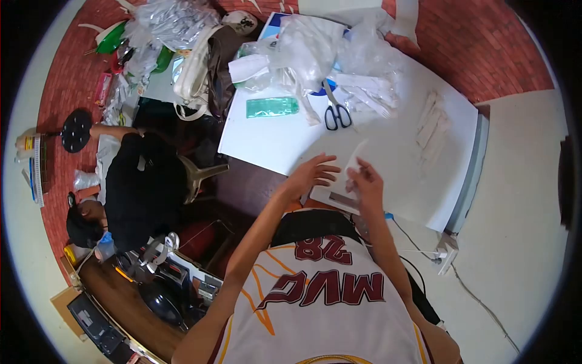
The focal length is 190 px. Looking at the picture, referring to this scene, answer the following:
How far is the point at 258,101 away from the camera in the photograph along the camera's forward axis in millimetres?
548

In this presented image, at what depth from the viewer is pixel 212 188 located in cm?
148.4

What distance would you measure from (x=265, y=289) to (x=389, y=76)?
66.6 centimetres

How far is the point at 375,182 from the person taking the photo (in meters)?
0.392

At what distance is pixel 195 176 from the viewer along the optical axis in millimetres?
1073

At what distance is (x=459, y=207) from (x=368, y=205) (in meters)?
0.571

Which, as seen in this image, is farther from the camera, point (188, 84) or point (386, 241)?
point (188, 84)

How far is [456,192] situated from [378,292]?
24.65 inches

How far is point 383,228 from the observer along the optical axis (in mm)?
357

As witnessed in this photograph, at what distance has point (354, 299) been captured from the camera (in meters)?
0.225

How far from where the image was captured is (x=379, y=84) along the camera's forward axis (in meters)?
0.449

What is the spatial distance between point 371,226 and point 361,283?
137mm

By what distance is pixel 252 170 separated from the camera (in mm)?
1472

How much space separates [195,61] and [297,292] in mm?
718

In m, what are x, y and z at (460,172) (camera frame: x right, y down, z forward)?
(0.688, -0.040, 0.508)

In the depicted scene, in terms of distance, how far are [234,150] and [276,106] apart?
0.654 feet

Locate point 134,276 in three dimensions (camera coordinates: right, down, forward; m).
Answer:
(-1.028, 0.628, 0.795)

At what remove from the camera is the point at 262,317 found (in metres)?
0.206

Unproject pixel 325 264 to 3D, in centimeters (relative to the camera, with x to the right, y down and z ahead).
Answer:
(6.9, 15.3, 32.2)

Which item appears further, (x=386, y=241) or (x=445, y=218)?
(x=445, y=218)
